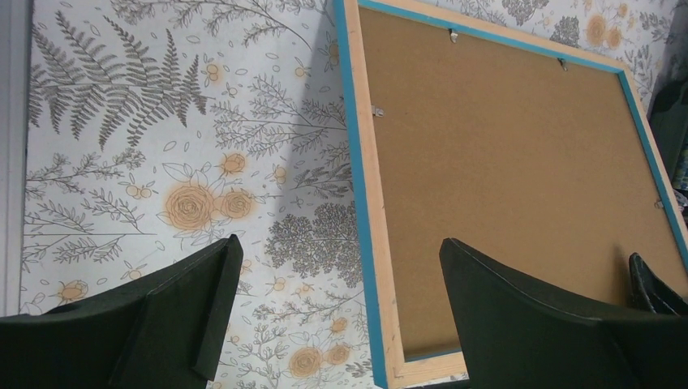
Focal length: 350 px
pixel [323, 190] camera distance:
366 millimeters.
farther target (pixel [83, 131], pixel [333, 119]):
Pixel [333, 119].
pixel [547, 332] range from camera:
71 millimeters.
